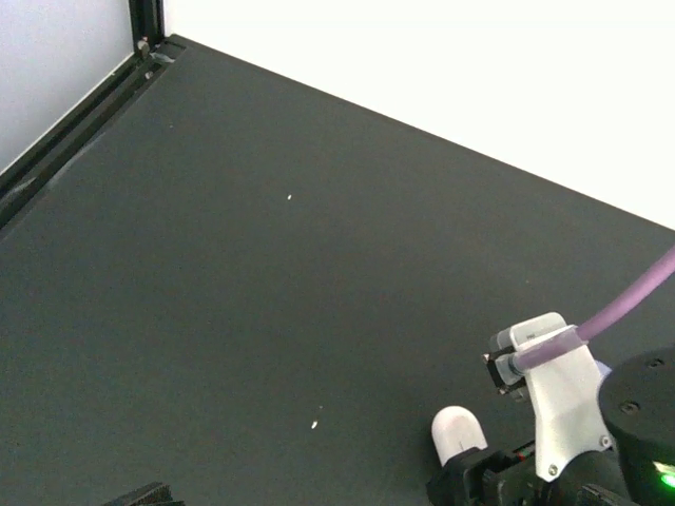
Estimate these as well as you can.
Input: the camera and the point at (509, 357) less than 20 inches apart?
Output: yes
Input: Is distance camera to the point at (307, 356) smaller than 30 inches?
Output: yes
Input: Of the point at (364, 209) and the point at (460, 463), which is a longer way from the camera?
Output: the point at (364, 209)
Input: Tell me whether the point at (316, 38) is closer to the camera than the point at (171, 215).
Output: no
